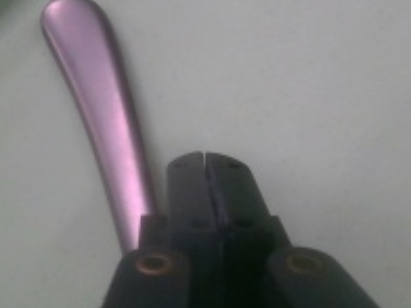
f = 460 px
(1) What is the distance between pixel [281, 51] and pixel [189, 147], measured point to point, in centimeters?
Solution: about 3.8 centimeters
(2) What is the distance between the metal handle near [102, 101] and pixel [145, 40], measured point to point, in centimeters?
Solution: about 2.3 centimeters
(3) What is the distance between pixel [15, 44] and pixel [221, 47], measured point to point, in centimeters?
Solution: about 5.9 centimeters
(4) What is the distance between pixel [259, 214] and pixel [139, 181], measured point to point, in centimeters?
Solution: about 3.0 centimeters
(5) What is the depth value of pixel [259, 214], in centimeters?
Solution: about 8.3 centimeters
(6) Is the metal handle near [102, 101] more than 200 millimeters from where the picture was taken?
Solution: no
